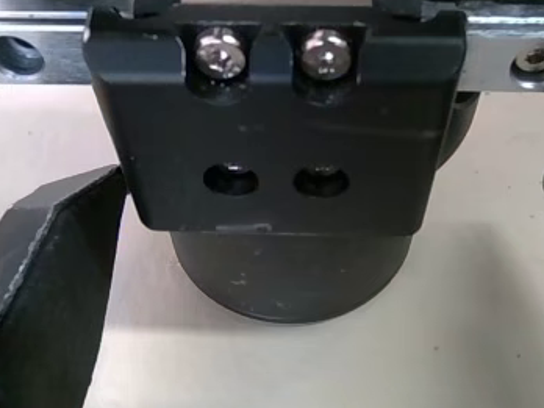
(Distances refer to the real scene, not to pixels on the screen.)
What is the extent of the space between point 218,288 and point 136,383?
2.0 centimetres

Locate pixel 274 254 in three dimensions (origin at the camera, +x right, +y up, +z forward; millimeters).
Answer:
(0, -7, 90)

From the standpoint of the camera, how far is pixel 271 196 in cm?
7.0

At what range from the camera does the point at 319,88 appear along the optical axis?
0.198 feet

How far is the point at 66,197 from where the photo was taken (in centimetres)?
8.0

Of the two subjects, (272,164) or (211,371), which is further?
(211,371)

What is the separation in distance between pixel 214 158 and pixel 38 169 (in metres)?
0.08

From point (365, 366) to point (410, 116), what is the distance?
2.29 inches

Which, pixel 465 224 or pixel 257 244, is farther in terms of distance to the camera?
pixel 465 224

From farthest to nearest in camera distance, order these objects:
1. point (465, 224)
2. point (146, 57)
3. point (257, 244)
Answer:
1. point (465, 224)
2. point (257, 244)
3. point (146, 57)

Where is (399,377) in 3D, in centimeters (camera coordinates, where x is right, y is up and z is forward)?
(2.1, -2.8, 10.4)

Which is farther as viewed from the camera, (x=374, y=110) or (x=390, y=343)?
(x=390, y=343)

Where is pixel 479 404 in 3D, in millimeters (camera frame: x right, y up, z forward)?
(33, -32, 100)

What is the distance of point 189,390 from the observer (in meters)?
0.10

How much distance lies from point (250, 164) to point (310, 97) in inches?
0.44

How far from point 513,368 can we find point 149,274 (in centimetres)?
6.6

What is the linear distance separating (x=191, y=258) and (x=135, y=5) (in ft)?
0.17

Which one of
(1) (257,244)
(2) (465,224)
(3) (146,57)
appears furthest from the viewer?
(2) (465,224)

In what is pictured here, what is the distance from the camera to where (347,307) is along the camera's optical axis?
108mm

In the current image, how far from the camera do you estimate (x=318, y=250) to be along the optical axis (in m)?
0.09

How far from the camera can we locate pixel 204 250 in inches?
3.84

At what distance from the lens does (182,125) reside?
0.06 meters

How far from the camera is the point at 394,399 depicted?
0.334 ft
